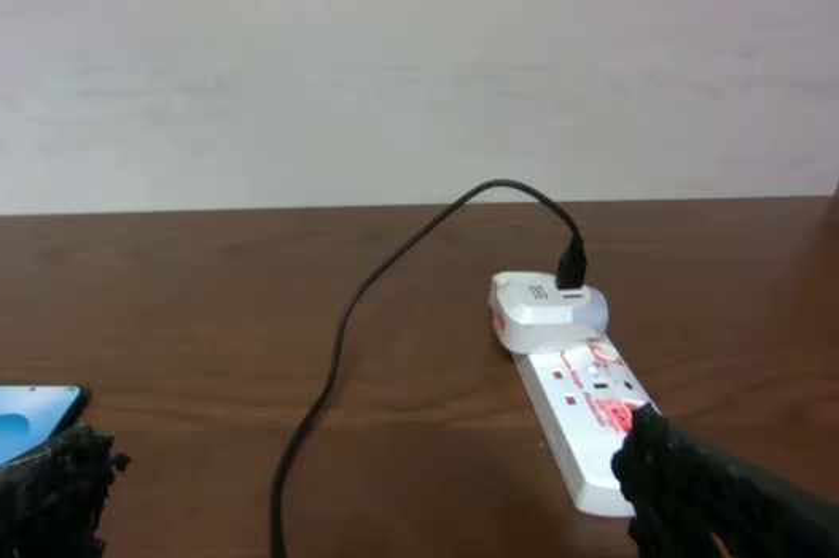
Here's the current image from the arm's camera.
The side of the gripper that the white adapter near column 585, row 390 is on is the right.
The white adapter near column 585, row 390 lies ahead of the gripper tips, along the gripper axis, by 17.9 centimeters.
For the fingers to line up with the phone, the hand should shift 21.6 centimeters to the left.
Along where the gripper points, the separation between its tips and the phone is 18.9 centimeters.
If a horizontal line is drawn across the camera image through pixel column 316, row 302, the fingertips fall below it.
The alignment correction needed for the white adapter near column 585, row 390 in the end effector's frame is 13.7 centimeters to the right and 11.3 centimeters down.
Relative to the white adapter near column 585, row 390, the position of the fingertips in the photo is lower.
